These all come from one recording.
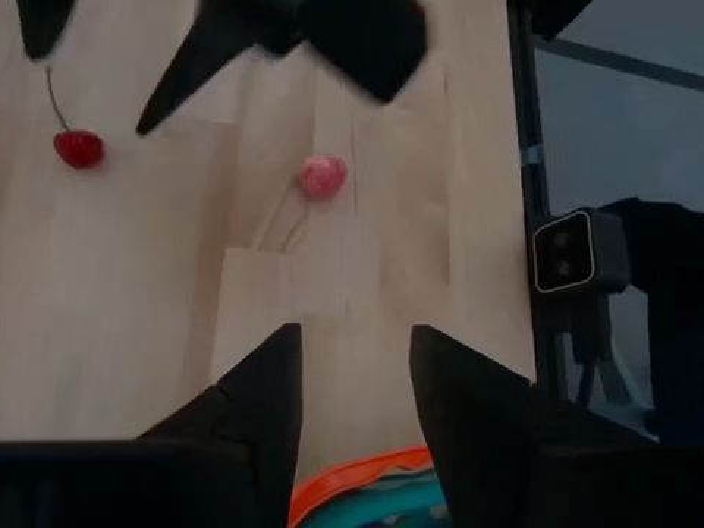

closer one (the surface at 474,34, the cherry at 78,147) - The cherry at 78,147.
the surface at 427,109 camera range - 0.340m.
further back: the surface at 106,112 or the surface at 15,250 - The surface at 106,112.
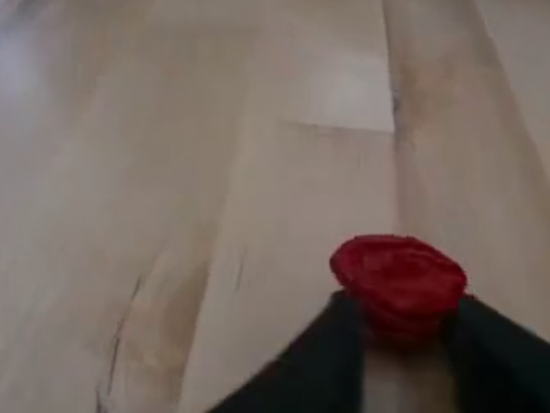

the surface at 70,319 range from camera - 0.115m.
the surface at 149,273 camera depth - 0.124m.
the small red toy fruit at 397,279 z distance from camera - 0.106m.
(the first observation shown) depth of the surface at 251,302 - 0.260m.
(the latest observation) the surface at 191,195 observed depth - 0.144m.
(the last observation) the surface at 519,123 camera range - 0.176m.
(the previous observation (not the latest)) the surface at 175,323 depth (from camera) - 0.245m.
